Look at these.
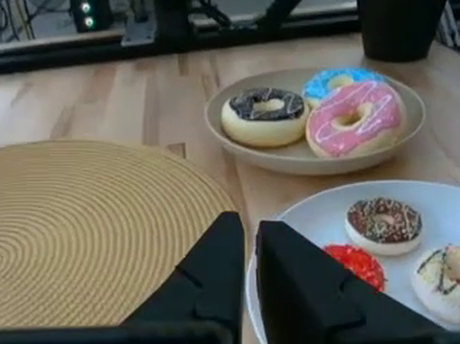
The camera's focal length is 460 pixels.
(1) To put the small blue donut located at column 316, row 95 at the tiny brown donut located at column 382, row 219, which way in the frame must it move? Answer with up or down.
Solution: Down
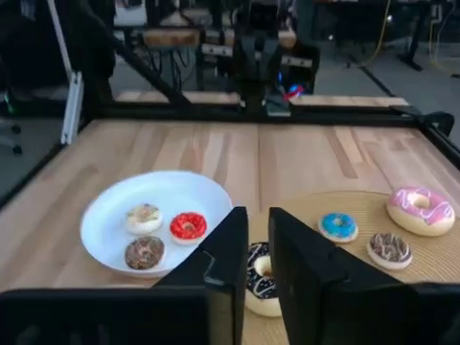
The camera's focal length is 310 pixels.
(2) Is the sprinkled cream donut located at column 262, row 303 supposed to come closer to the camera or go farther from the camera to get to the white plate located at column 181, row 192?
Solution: Farther
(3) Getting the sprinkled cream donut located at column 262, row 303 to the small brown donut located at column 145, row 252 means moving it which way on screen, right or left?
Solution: Left
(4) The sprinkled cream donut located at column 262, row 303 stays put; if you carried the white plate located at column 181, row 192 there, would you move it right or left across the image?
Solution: Right
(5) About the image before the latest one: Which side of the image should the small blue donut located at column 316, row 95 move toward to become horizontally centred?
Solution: Left
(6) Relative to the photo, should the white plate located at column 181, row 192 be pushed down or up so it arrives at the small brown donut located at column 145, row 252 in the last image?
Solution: Down
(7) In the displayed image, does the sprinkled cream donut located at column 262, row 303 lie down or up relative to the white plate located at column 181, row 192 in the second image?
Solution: Down
